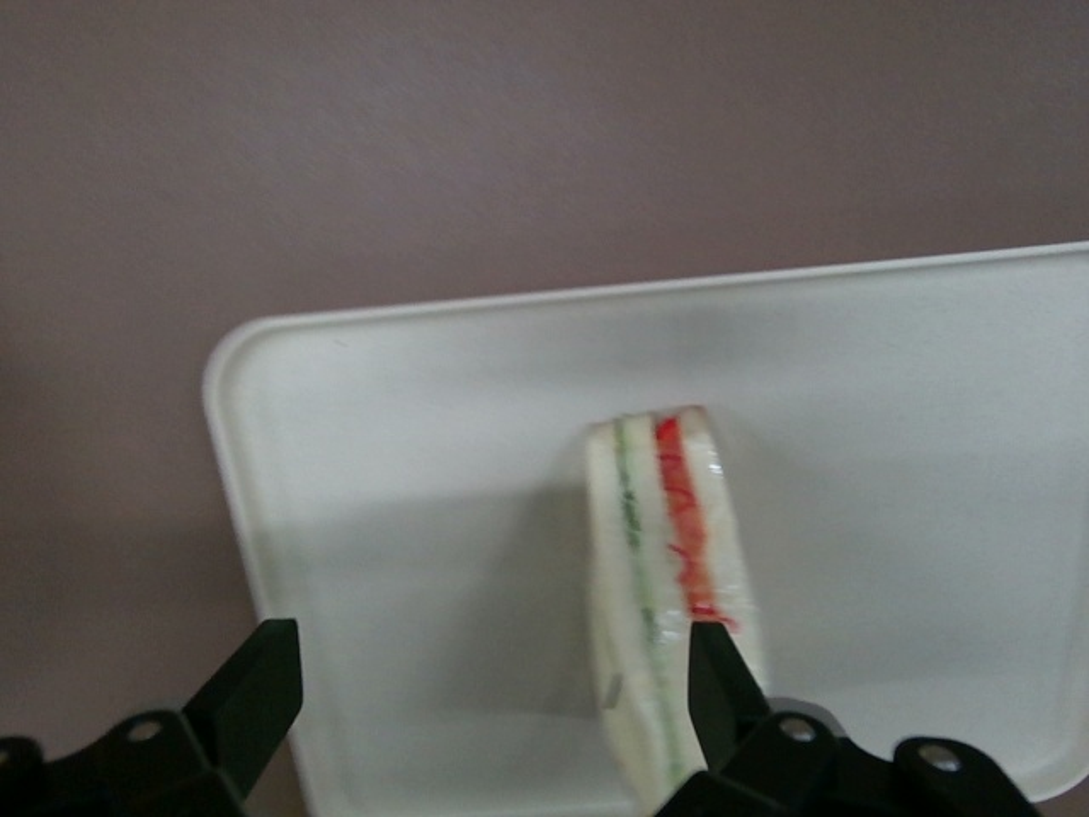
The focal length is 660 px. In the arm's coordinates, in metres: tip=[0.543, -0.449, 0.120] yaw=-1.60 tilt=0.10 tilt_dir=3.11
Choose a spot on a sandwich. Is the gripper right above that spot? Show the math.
Sandwich: pixel (662, 581)
Going straight down, the gripper lands at: (517, 470)
Offset right in the picture ≈ 0.053 m
Offset up in the picture ≈ -0.027 m
Picture right, in the arm's axes = (cos(yaw), sin(yaw)) = (cos(-1.60), sin(-1.60)) = (-0.029, -1.000)
Picture up, in the arm's axes = (-sin(yaw), cos(yaw)) = (1.000, -0.029)
Move = offset right × picture right + offset up × picture up = 0.053 × (-0.029, -1.000) + (-0.027) × (1.000, -0.029) = (-0.029, -0.052) m
New position = tip + move = (0.543, -0.449) + (-0.029, -0.052) = (0.514, -0.501) m
Length of the move = √((-0.029)² + (-0.052)²) = 0.060 m
Lined up (within 0.02 m)? 0.060 ≥ 0.02, so no
